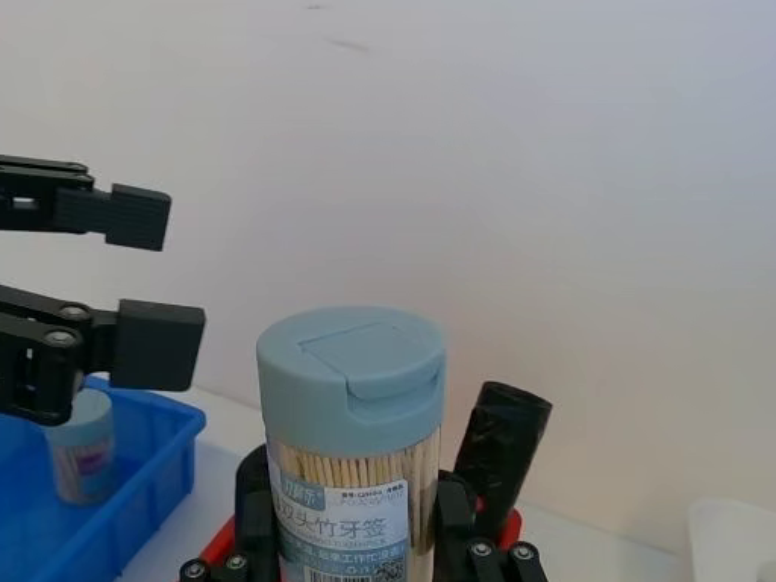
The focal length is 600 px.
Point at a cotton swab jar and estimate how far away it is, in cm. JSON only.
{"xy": [352, 376], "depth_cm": 12.7}
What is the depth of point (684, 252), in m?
0.395
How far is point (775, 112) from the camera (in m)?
0.344
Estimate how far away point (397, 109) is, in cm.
43.7
